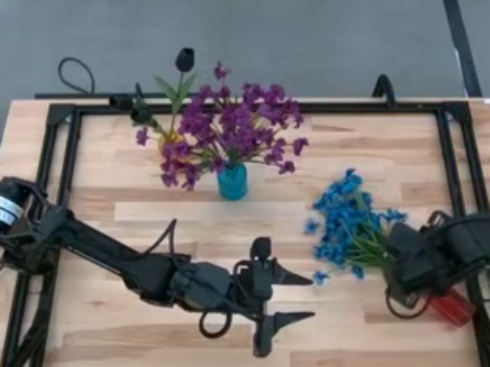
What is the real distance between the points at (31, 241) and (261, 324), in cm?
35.8
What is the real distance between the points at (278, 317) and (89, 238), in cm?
30.3
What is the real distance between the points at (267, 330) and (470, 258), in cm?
30.9
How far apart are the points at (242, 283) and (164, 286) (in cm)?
11.9
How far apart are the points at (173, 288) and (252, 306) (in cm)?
12.2
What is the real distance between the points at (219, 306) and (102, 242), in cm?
20.2
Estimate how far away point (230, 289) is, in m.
0.767
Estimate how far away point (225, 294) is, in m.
0.764
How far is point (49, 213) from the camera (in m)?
0.673
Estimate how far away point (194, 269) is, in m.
0.699
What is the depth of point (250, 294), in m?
0.723
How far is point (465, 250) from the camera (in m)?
0.699
